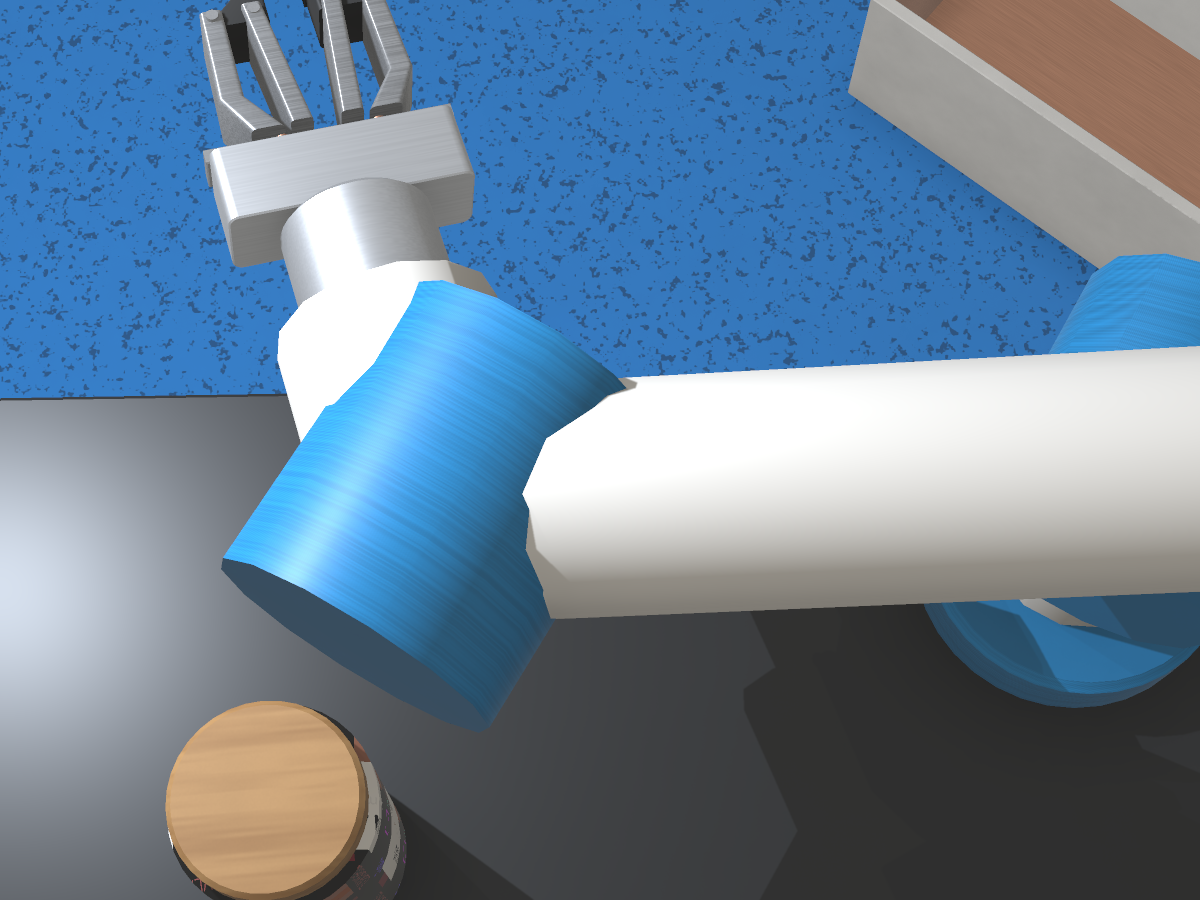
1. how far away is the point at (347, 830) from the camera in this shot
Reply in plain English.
Approximately 68.5 centimetres.
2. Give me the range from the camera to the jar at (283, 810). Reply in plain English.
It's roughly 68.7 centimetres from the lens.
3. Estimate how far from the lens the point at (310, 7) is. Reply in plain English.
It's roughly 73.4 centimetres from the lens.
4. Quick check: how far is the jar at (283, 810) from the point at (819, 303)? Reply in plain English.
My estimate is 111.4 centimetres.
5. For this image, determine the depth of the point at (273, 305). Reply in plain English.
I'd estimate 172.6 centimetres.
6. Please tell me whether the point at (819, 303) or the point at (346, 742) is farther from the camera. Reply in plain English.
That would be the point at (819, 303).
